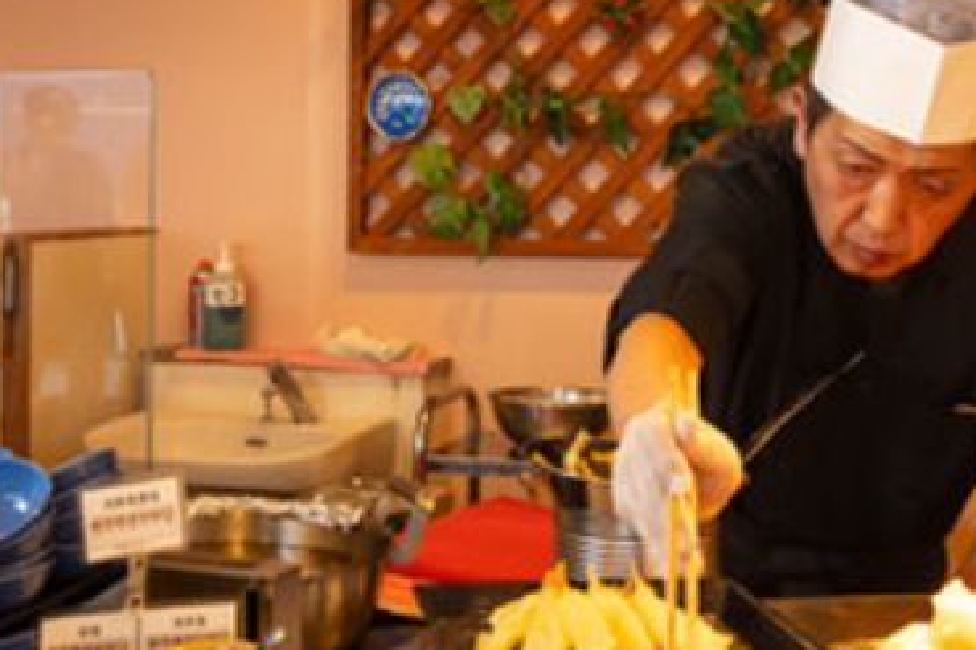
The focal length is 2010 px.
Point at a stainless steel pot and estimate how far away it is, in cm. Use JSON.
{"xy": [321, 553], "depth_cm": 196.0}
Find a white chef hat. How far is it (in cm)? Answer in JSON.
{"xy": [916, 56], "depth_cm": 203.3}
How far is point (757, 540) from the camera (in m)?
2.564
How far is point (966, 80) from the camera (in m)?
2.034
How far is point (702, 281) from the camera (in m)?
2.262
